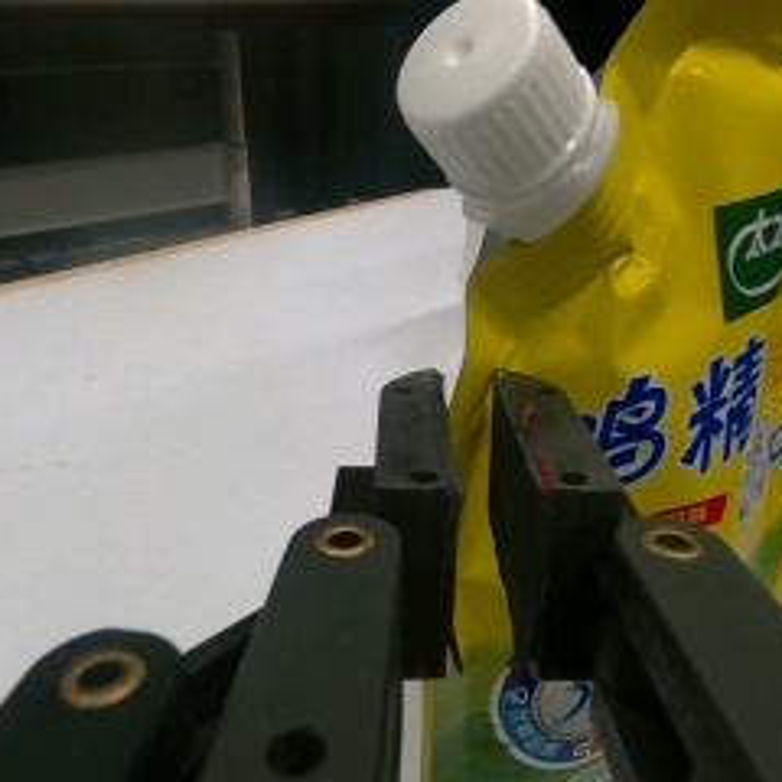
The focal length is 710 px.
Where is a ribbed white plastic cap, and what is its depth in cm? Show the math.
Location: (506, 112)
Edges: (441, 161), (576, 63)
Span in the image = √((576 - 441)² + (161 - 63)²) = 167 px
True span ≈ 2.1 cm
Depth = focal length · true span / span in the image = 710 · 2.1 / 167 = 8.9 cm
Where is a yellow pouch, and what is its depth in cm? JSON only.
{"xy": [773, 226], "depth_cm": 12.3}
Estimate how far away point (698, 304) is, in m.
0.108
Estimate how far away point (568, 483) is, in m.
0.077
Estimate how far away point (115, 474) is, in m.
0.300
